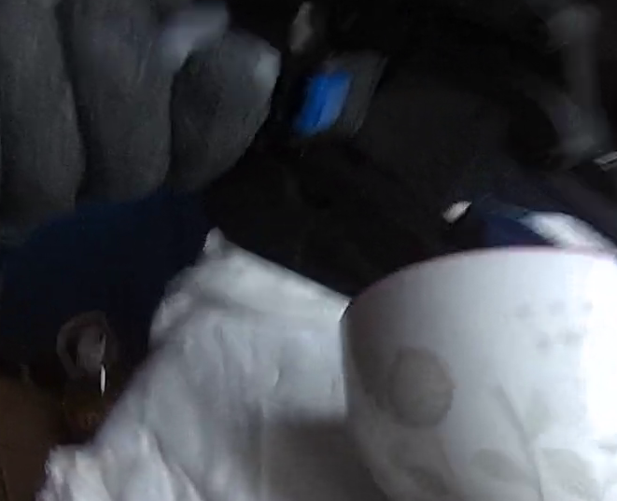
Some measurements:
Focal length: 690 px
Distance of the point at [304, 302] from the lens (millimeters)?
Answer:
298 millimeters.
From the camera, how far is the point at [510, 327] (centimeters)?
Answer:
13.0 centimeters.
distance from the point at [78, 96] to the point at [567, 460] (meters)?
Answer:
0.128 meters.
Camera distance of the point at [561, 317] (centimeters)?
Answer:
12.8 centimeters.
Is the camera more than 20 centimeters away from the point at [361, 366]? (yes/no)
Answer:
No.
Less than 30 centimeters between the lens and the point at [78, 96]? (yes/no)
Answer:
Yes.
